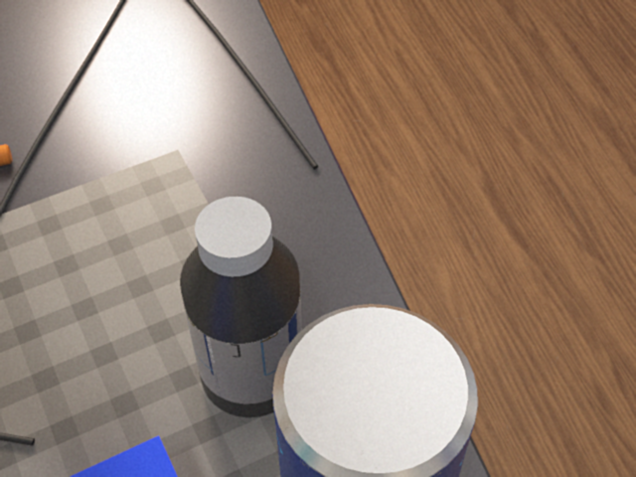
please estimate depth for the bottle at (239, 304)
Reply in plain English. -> The bottle at (239, 304) is at a depth of 15.1 in.
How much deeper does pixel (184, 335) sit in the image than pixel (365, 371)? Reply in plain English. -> The difference in camera distance, pixel (184, 335) minus pixel (365, 371), is 5.4 in.
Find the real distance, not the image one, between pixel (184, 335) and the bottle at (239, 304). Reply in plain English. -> The real-world distance between pixel (184, 335) and the bottle at (239, 304) is approximately 4.2 in.
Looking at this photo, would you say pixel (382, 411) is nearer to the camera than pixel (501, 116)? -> Yes.
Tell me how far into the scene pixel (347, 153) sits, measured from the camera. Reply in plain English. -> Pixel (347, 153) is at a depth of 55.6 in.
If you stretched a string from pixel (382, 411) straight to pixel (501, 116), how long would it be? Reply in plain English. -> Pixel (382, 411) and pixel (501, 116) sit about 46.2 in from each other.
